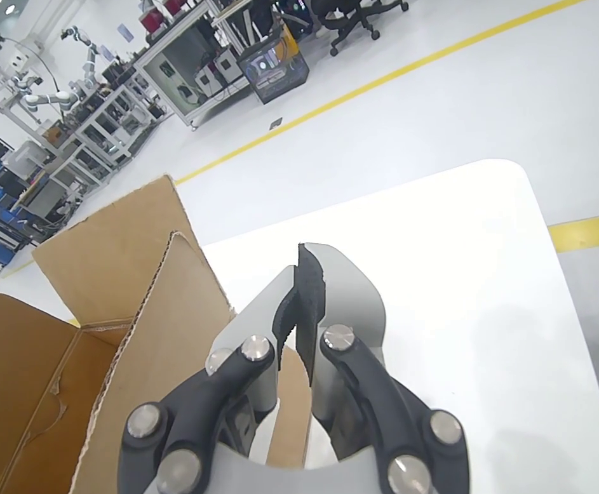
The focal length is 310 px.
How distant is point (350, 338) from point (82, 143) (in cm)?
548.3

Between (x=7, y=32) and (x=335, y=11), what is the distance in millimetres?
5693

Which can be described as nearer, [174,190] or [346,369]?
[346,369]

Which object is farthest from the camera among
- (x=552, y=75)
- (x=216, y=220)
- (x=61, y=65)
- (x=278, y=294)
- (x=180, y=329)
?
(x=61, y=65)

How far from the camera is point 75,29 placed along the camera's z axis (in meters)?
4.47

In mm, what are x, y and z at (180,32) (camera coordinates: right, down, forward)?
(-1125, -2018, 2882)

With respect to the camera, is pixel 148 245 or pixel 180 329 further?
pixel 148 245

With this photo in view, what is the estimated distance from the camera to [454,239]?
36.0 cm

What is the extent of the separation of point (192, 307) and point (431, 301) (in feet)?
0.85

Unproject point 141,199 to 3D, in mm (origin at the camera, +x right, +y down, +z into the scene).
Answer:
(-132, -39, 253)

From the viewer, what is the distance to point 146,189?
0.25 meters

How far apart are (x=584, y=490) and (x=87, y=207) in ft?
17.80

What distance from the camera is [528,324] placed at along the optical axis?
26.7cm

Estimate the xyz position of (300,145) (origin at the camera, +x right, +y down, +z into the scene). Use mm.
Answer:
(-13, -661, 2028)

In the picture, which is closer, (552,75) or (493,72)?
(552,75)

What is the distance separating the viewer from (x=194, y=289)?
180 millimetres

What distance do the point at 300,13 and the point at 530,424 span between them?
12.008 ft

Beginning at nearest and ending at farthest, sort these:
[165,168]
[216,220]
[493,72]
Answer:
[493,72], [216,220], [165,168]

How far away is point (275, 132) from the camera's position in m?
2.36

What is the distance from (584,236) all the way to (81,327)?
121.1 cm

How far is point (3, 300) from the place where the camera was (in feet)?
1.16

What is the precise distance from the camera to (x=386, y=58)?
6.911 ft

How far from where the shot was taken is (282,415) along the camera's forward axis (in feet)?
0.91
